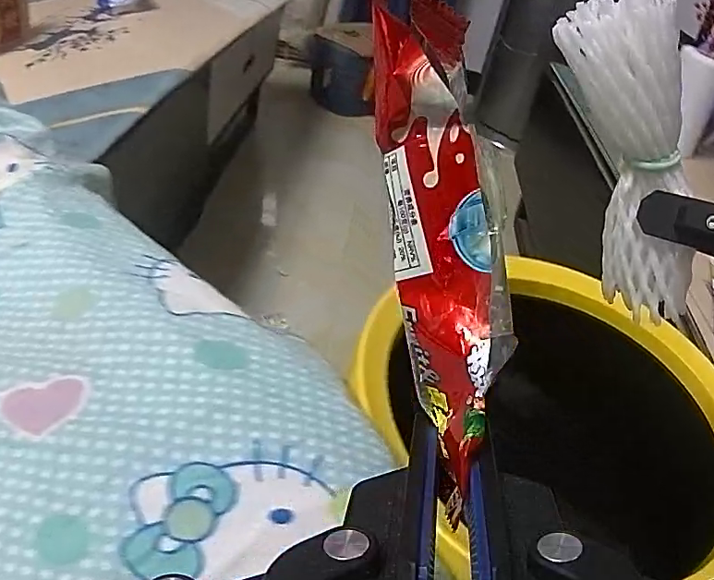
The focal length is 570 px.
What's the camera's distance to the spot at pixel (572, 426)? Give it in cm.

approximately 43 cm

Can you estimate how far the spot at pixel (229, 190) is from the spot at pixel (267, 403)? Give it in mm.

approximately 1203 mm

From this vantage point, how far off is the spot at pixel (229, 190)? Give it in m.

approximately 1.35 m

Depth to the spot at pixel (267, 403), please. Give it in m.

approximately 0.21 m

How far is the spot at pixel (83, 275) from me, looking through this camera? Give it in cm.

approximately 24 cm

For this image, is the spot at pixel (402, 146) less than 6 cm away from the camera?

no

